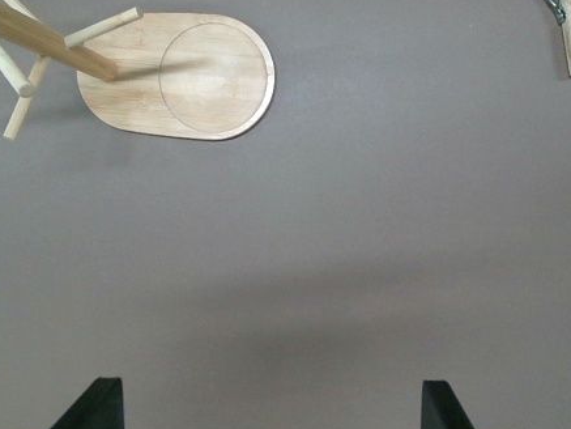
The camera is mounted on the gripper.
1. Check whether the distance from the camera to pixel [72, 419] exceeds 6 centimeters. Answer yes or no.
Yes.
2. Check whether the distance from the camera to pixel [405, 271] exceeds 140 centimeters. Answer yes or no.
No.
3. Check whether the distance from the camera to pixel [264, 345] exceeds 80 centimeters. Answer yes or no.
No.
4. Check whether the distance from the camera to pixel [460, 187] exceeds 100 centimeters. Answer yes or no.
No.
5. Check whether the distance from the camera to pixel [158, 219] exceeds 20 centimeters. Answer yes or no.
Yes.
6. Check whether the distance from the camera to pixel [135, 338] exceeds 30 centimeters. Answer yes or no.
Yes.
